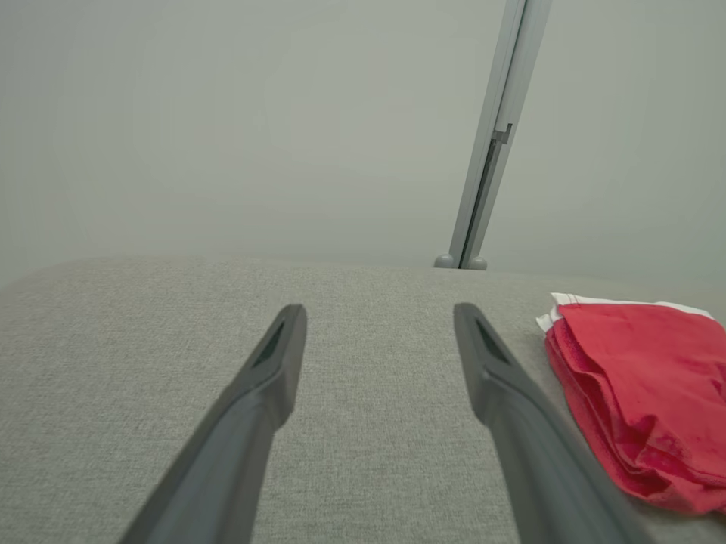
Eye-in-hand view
### Give me the depth of the surface at (547,88).
25.2 inches

### From the camera, how far is the surface at (351,415)?
9.0 inches

### Checking: how far is the surface at (465,182) from my camera right now?
28.3 inches

### Let me know the depth of the surface at (65,116).
25.4 inches

### What's the depth to the surface at (223,54)?
24.1 inches

### Between the surface at (342,146) and the surface at (223,54), what's the distance?
9.1 inches

### What distance is the surface at (342,146) from the camera at?
26.9 inches

